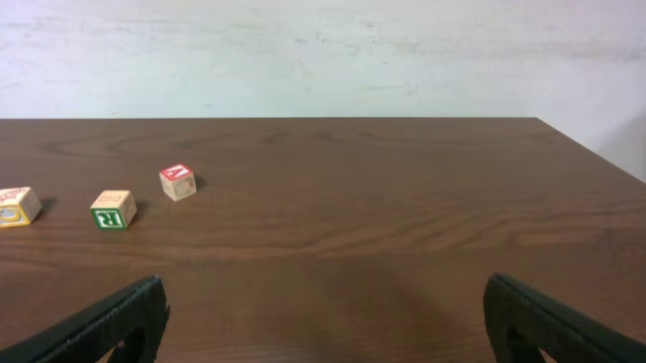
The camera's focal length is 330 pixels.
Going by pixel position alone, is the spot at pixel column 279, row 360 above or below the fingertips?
below

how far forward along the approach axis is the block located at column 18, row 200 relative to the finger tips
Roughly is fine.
223 mm

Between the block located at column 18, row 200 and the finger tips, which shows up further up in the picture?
the block located at column 18, row 200

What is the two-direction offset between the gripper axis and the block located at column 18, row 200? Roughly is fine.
left: 314 mm, down: 87 mm

